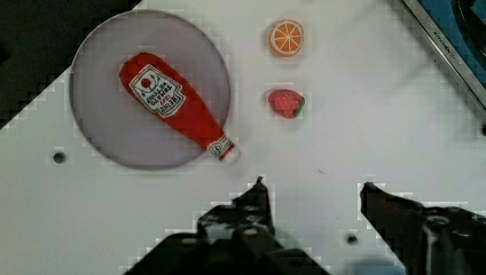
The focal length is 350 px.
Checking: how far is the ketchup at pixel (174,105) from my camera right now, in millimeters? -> 488 mm
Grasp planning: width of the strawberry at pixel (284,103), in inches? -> 2.1 in
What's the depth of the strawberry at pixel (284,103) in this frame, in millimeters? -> 530 mm
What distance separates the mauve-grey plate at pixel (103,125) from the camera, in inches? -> 20.8 in
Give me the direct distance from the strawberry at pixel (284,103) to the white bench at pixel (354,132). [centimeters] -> 12.2 cm
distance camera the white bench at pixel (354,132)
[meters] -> 0.552 m
